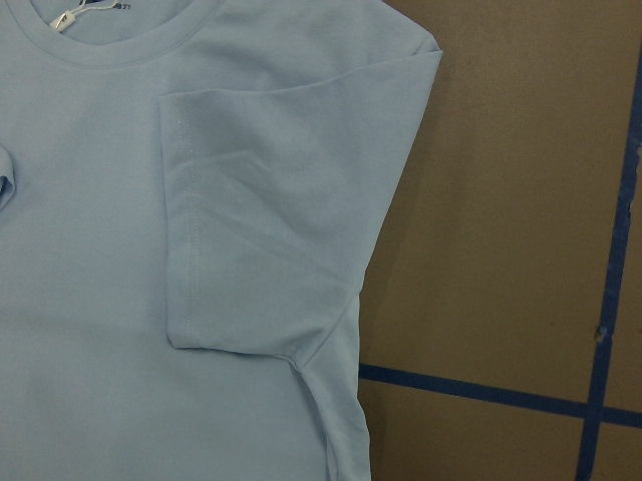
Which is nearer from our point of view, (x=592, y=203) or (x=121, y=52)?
(x=592, y=203)

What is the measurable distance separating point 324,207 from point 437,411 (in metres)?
0.154

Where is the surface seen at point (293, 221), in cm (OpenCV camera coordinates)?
(-2.0, -1.2, 31.7)

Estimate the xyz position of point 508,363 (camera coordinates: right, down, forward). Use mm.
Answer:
(121, 81, 301)

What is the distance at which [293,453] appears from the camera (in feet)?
1.008

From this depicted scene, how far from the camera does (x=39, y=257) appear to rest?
326mm

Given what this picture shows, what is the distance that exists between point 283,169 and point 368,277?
94 mm

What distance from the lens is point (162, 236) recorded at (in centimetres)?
32.1

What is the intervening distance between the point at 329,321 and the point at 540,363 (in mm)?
139

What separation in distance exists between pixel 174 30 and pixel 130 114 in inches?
2.66

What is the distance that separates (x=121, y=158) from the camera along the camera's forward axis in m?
0.328

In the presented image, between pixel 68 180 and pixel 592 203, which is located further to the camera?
pixel 68 180

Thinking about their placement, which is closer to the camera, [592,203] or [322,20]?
[592,203]

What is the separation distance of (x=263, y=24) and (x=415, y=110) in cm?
12.4

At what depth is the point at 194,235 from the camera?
31.8 cm

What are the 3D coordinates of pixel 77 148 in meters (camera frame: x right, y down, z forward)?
(-0.174, -0.064, 0.331)

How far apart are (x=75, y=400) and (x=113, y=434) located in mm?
36

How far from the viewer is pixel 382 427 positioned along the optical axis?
305mm

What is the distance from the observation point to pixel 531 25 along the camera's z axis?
0.312 meters

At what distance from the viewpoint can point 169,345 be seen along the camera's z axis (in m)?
0.315

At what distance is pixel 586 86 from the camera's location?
0.308 meters
